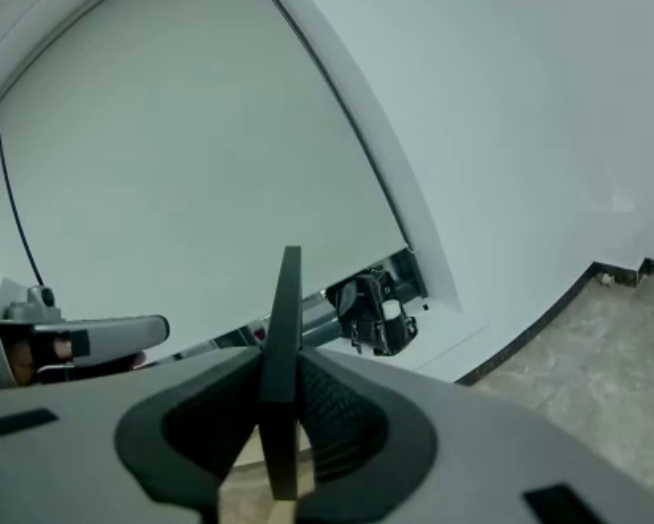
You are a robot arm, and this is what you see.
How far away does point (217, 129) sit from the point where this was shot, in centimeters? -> 75.7cm
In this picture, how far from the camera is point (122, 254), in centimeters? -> 78.0cm
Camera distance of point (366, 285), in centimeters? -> 90.5cm
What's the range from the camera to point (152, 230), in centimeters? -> 78.6cm
